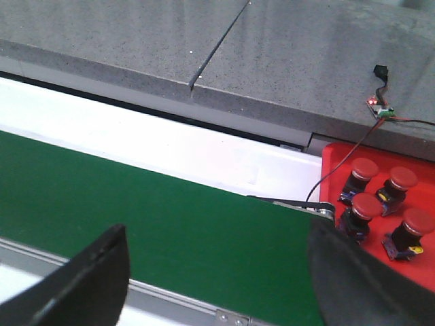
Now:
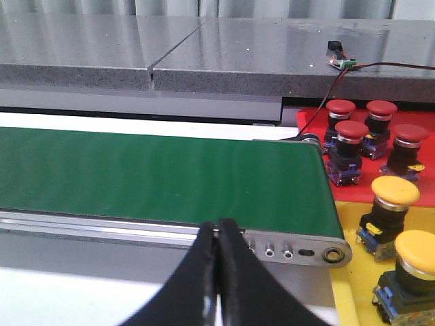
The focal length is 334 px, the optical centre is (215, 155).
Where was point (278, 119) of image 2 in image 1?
[305, 145]
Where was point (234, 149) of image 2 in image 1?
[255, 213]
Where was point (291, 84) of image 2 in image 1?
[324, 124]
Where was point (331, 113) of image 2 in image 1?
[354, 172]
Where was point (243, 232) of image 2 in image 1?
[247, 322]
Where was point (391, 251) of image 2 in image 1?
out of view
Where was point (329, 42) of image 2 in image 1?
[377, 66]
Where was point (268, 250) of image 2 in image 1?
out of view
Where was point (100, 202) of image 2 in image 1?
[139, 265]
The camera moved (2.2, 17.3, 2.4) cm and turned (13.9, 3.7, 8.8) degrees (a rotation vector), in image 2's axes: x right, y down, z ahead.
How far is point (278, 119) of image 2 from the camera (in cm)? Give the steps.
Match in image 1: (305, 145)
Lens distortion: small
Corrected for the turn = (305, 145) rotated by (-13.9, -3.7, -8.8) degrees = (287, 214)
Shift in y = 214 − 119 = 95 px
Pixels from centre = 214 − 155 = 59 px
Depth = (focal length × move down − pixels from centre × move ahead) / shift = (334 × 17.3 − 59 × 2.4) / 95 = (5778.2 − 141.6) / 95 = 5636.6 / 95 = 59.3 cm
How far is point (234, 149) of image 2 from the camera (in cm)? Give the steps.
Match in image 1: (255, 213)
Lens distortion: small
Corrected for the turn = (255, 213) rotated by (-13.9, -3.7, -8.8) degrees = (251, 295)
Shift in y = 295 − 149 = 146 px
Pixels from centre = 295 − 155 = 140 px
Depth = (focal length × move down − pixels from centre × move ahead) / shift = (334 × 17.3 − 140 × 2.4) / 146 = (5778.2 − 336) / 146 = 5442.2 / 146 = 37.3 cm
